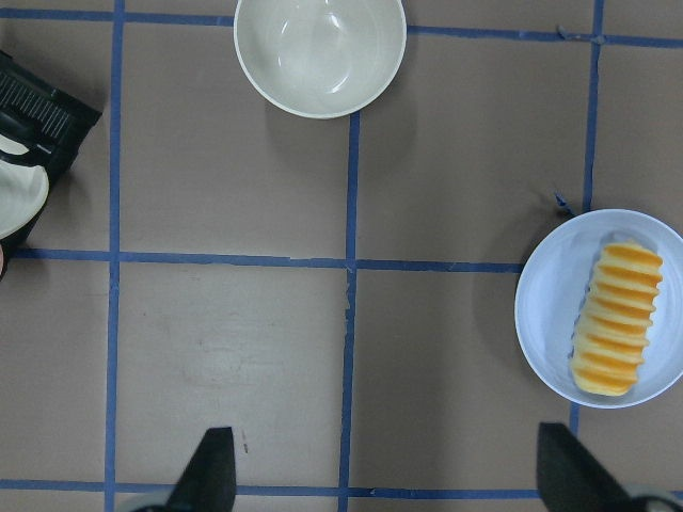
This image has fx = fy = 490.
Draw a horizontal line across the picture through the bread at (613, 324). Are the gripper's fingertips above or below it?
below
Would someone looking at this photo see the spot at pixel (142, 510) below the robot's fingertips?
yes
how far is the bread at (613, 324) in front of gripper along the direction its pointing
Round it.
12 in
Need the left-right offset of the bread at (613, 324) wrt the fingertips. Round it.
right 10 in
